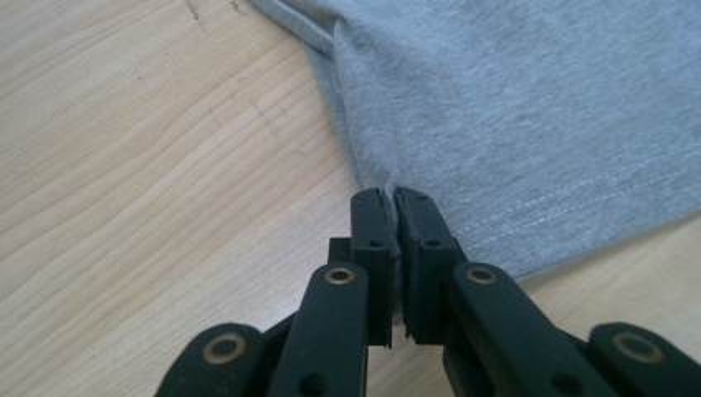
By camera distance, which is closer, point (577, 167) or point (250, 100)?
point (577, 167)

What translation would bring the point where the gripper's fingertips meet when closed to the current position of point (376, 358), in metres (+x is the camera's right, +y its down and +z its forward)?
(-0.001, 0.045, 0.004)

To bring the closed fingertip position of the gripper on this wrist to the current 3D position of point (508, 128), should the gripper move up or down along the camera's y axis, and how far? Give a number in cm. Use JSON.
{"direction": "up", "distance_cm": 3.2}

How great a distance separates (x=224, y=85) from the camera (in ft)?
0.570

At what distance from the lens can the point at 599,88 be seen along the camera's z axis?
124 mm

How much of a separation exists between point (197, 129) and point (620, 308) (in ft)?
0.581

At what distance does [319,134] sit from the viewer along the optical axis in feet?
0.502

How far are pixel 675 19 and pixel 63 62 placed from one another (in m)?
0.293

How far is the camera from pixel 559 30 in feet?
0.466

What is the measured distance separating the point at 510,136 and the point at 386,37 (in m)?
0.071

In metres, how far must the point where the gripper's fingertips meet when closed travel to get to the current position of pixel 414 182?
0.019

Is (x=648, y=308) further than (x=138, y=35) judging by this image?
No

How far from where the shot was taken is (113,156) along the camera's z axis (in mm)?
170

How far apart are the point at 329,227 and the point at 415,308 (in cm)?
6.3

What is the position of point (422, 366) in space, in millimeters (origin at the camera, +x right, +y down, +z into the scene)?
(23, 54, 114)

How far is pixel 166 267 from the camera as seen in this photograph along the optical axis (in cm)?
14.4

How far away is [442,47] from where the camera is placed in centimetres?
15.3

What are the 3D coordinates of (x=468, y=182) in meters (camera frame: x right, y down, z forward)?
(0.038, -0.005, 0.116)

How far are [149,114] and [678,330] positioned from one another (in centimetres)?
22.3

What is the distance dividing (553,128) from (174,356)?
0.511 ft

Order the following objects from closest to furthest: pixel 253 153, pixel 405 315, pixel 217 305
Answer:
pixel 405 315, pixel 217 305, pixel 253 153

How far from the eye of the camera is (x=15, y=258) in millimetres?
159

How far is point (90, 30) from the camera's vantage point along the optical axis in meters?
0.210

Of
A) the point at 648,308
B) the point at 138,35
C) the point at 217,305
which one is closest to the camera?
the point at 648,308

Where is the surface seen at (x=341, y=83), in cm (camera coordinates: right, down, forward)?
(-0.4, -4.8, 15.0)

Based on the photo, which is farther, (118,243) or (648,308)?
(118,243)

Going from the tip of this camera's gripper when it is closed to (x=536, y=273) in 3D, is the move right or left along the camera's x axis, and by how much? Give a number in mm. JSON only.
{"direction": "right", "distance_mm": 41}
